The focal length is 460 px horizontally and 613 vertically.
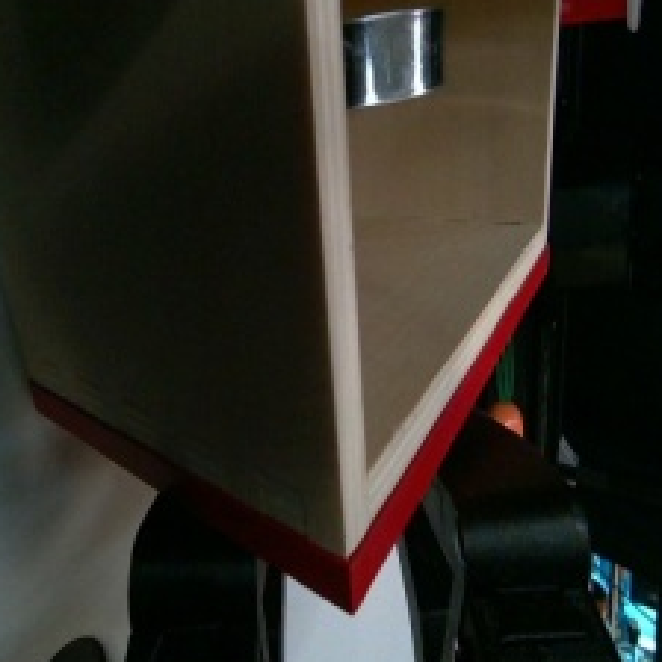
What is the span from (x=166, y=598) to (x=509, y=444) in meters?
0.07

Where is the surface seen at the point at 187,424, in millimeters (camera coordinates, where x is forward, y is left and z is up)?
(68, 21, -10)

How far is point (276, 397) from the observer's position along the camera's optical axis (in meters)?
0.06

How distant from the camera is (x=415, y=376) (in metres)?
0.08

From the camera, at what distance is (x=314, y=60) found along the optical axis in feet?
0.14

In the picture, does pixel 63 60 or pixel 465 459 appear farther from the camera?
pixel 465 459

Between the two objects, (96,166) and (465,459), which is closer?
(96,166)

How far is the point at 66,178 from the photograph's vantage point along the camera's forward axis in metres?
0.07

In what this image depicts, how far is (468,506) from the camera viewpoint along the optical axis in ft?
0.25

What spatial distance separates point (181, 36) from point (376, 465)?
46mm

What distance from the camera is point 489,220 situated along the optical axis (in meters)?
0.12

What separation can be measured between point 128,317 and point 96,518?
57 mm

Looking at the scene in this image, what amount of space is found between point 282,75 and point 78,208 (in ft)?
0.13

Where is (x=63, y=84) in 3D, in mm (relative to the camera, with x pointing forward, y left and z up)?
(60, 36, 25)

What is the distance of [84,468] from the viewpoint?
103mm

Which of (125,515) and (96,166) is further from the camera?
(125,515)

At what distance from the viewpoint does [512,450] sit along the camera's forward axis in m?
0.09
